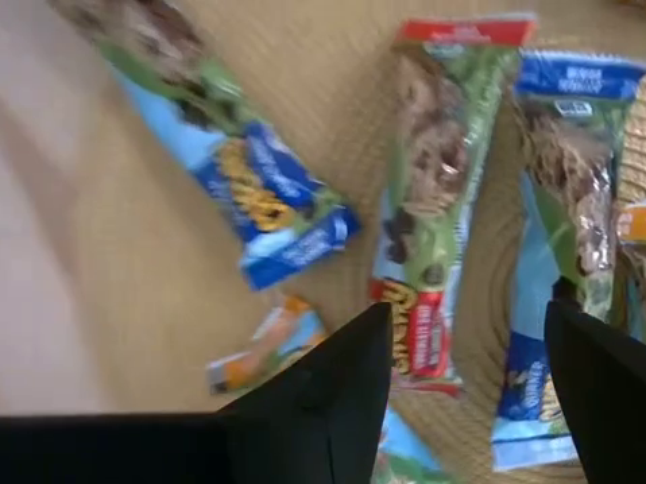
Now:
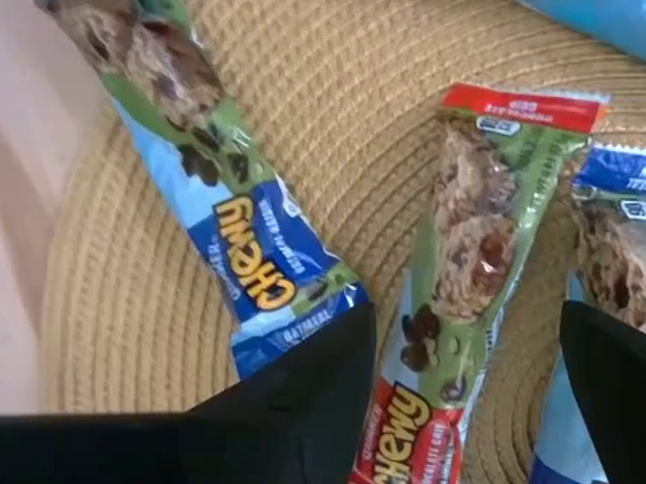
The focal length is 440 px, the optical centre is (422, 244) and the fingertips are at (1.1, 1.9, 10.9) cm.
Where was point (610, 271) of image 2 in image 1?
[550, 160]
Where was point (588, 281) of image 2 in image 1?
[534, 171]
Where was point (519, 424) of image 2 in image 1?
[494, 296]
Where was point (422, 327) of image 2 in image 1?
[399, 226]
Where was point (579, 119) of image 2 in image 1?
[512, 36]
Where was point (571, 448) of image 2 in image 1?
[533, 315]
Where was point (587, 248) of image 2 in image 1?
[530, 145]
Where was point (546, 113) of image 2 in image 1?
[485, 34]
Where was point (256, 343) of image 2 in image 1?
[265, 262]
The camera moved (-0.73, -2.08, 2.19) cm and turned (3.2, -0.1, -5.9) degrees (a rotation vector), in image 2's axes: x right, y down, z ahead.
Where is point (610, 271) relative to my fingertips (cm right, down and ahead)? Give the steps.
Same point in image 1: (550, 160)
Lens distortion: small
Corrected for the turn = (550, 160) rotated by (-3.2, 0.1, 5.9) degrees = (556, 199)
Disparity in y = 199 − 271 = -72 px
Pixels from centre = 199 − 244 = -45 px
Depth = (focal length × move down − pixels from centre × move ahead) ÷ disparity = (440 × (-2.08) − (-45) × 2.19) ÷ (-72) = (-915.2 − (-98.55)) ÷ (-72) = -816.65 ÷ (-72) = 11.3 cm
Right of the camera = (x − centre x) × depth ÷ focal length = (610 − 422) × 11.3 ÷ 440 = 4.8 cm
Down from the camera = (y − centre y) × depth ÷ focal length = (271 − 244) × 11.3 ÷ 440 = 0.7 cm
Offset = (right, down, depth) − fingertips = (4.8, 0.7, 11.3) − (1.1, 1.9, 10.9) = (3.7, -1.2, 0.4) cm
Would closing now pinch that exact spot? maybe
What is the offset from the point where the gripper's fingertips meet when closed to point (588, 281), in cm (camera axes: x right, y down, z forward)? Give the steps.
Same point in image 1: (534, 171)
Lens distortion: small
Corrected for the turn = (534, 171) rotated by (-3.2, 0.1, 5.9) degrees = (540, 208)
Disparity in y = 208 − 281 = -73 px
Pixels from centre = 208 − 244 = -36 px
Depth = (focal length × move down − pixels from centre × move ahead) ÷ disparity = (440 × (-2.08) − (-36) × 2.19) ÷ (-73) = (-915.2 − (-78.84)) ÷ (-73) = -836.36 ÷ (-73) = 11.5 cm
Right of the camera = (x − centre x) × depth ÷ focal length = (588 − 422) × 11.5 ÷ 440 = 4.3 cm
Down from the camera = (y − centre y) × depth ÷ focal length = (281 − 244) × 11.5 ÷ 440 = 1.0 cm
Offset = (right, down, depth) − fingertips = (4.3, 1.0, 11.5) − (1.1, 1.9, 10.9) = (3.2, -0.9, 0.6) cm
Would closing now pinch that exact spot? maybe
